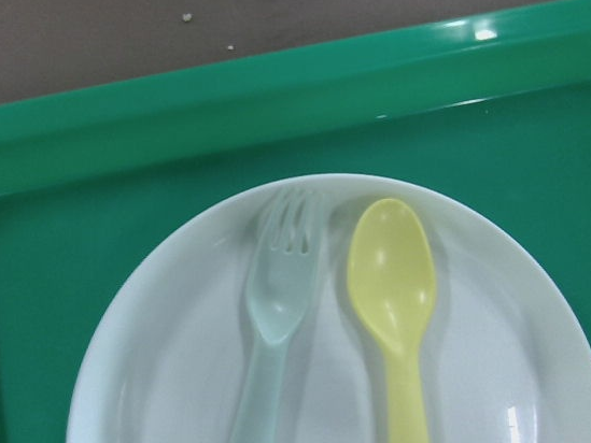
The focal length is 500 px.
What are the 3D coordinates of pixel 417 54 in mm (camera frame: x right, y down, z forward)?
(45, -61, 184)

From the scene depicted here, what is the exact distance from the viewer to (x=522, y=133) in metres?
0.213

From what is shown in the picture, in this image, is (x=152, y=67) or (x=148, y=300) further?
(x=152, y=67)

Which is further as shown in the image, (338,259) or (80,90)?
(338,259)

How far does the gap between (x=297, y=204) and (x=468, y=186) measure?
74 mm

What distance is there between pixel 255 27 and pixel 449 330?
0.493ft

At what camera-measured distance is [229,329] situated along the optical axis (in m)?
0.195

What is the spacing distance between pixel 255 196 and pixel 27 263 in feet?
0.315

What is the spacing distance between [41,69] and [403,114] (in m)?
0.154

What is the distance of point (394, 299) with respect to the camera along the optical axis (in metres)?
0.190

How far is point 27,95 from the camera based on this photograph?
0.207m

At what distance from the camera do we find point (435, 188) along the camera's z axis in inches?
8.23

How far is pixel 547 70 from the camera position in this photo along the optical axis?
0.206 m

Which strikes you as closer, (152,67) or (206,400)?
(206,400)

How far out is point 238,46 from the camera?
0.215 meters

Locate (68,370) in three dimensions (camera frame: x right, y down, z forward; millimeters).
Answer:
(-88, 57, 193)

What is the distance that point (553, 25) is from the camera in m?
0.187

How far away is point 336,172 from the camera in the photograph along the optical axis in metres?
0.208

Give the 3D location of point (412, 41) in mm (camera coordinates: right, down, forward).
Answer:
(43, -66, 184)

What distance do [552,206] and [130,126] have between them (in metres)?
0.172

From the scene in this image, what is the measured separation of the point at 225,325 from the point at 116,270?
4.9 centimetres
